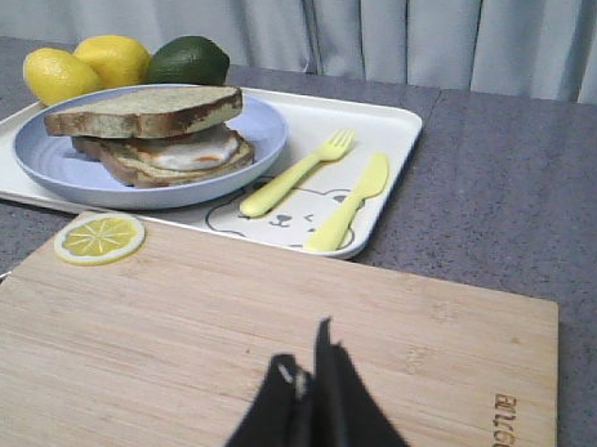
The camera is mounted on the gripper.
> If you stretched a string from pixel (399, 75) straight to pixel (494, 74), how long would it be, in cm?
About 10.6 cm.
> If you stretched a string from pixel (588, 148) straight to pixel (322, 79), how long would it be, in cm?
About 30.3 cm.
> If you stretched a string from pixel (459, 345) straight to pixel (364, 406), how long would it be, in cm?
About 26.7 cm.
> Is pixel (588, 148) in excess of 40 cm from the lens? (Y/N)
Y.
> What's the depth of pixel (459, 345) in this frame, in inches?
About 13.5 in.
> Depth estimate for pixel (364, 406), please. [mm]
About 91 mm.
